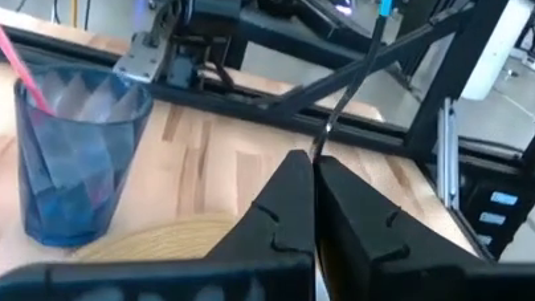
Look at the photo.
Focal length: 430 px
Operator: How long is the blue cup in reality? Measure in cm.
Robot: 13.1
Operator: For this image, determine the depth of the blue cup. Measure in cm.
Robot: 26.7
